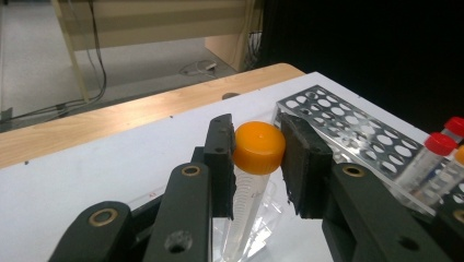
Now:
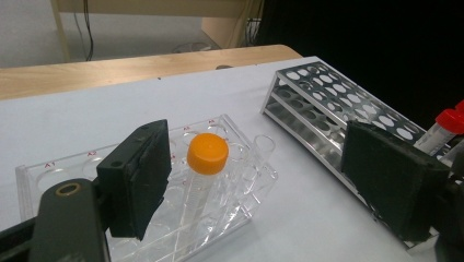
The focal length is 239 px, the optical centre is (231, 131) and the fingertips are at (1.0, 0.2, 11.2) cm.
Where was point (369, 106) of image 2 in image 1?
[367, 126]
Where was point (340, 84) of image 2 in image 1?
[338, 107]
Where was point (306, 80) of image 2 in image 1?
[305, 107]
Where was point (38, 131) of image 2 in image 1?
[74, 182]
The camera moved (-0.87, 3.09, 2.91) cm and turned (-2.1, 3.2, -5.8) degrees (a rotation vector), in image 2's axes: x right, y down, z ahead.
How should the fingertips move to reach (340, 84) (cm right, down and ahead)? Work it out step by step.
In image 1: (338, 107)
Lens distortion: small
Without the rotation = (338, 107) rotated by (2.1, -3.2, 5.8) degrees = (325, 109)
Disparity in y = 109 - 84 = 25 px
Pixels from centre = 109 - 131 = -22 px
Depth = (focal length · move down - pixels from centre · move ahead) / disparity = (239 · 3.09 - (-22) · 2.91) / 25 = (738.51 - (-64.02)) / 25 = 802.53 / 25 = 32.1 cm
Right of the camera ≈ 14.8 cm
Down from the camera ≈ -6.3 cm
From the fingertips = (right, down, depth) - fingertips = (14.8, -6.3, 32.1) - (1.0, 0.2, 11.2) = (13.8, -6.5, 20.9) cm
Would the fingertips close on that exact spot? no
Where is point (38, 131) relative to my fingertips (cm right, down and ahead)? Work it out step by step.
In image 1: (74, 182)
Lens distortion: small
Without the rotation = (74, 182) rotated by (2.1, -3.2, 5.8) degrees = (51, 157)
Disparity in y = 157 - 131 = 26 px
Pixels from centre = 157 - 131 = 26 px
Depth = (focal length · move down - pixels from centre · move ahead) / disparity = (239 · 3.09 - 26 · 2.91) / 26 = (738.51 - 75.66) / 26 = 662.85 / 26 = 25.5 cm
Right of the camera ≈ -20.9 cm
Down from the camera ≈ 0.1 cm
From the fingertips = (right, down, depth) - fingertips = (-20.9, 0.1, 25.5) - (1.0, 0.2, 11.2) = (-21.9, -0.1, 14.3) cm
Would the fingertips close on that exact spot? no
